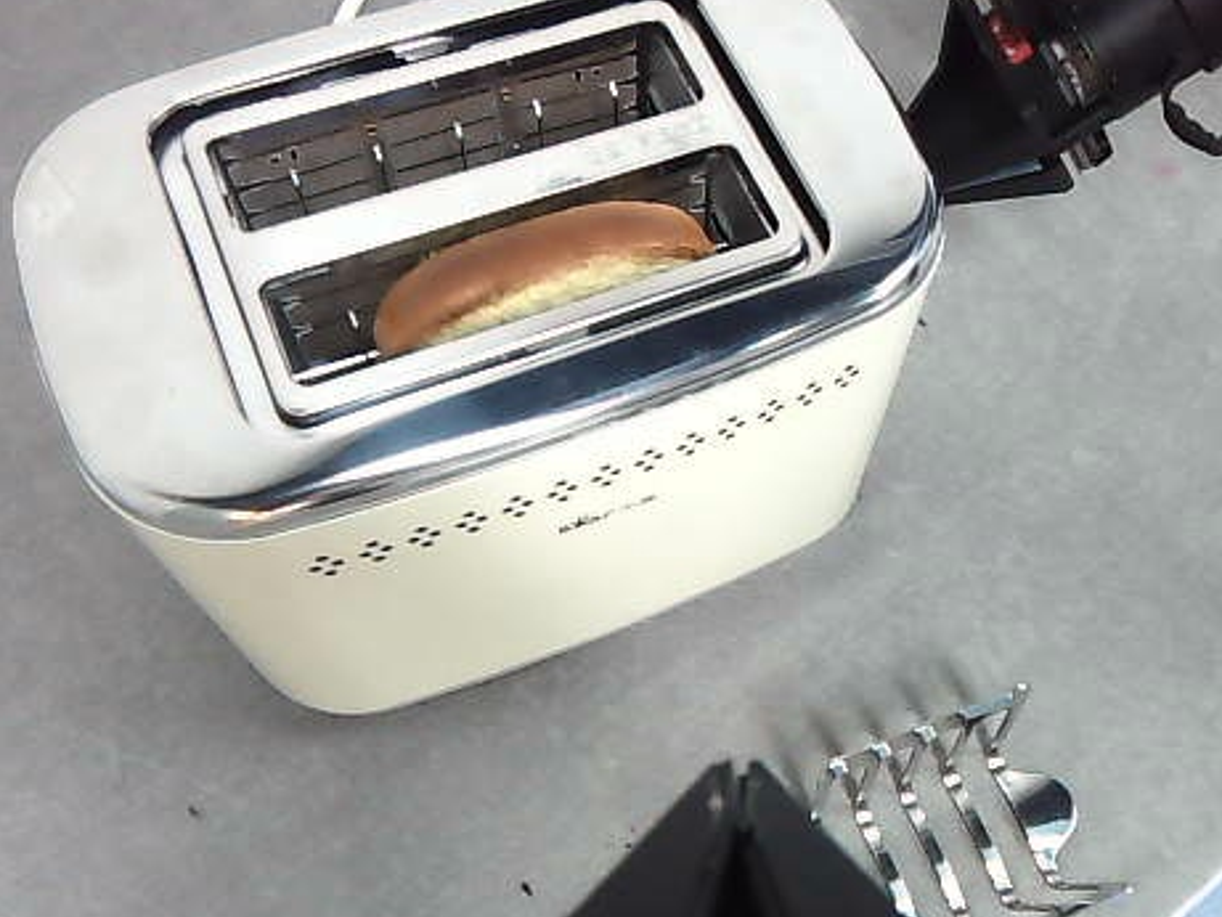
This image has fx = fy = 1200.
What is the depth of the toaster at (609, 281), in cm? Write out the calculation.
Real size ≈ 24.1 cm
Endpoints: (77, 459), (929, 175)
Size in pixels = √((929 - 77)² + (459 - 175)²) = 898 px
Depth = focal length · real size / size in pixels = 1200 · 24.1 / 898 = 32.2 cm
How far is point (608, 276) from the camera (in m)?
0.325
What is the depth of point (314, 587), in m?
0.336
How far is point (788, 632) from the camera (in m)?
0.484
